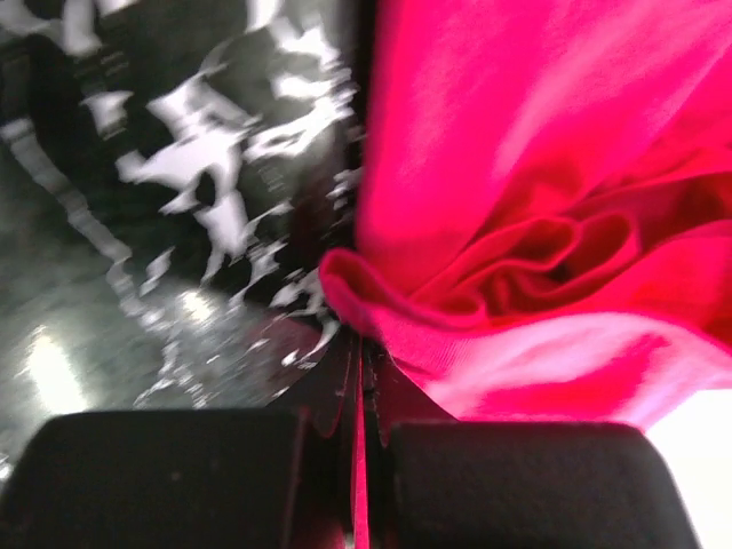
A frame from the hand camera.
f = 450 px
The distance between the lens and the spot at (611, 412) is 16.3 centimeters.
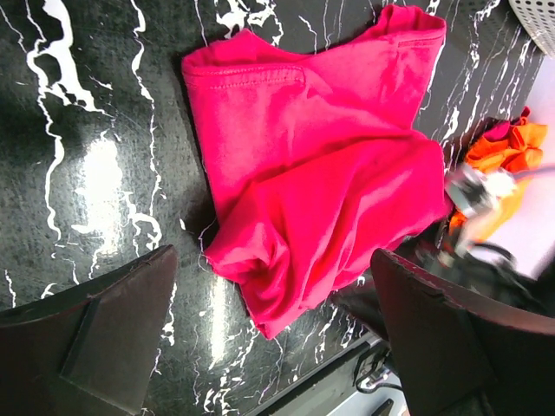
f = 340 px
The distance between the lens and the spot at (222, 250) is 23.6 centimeters.
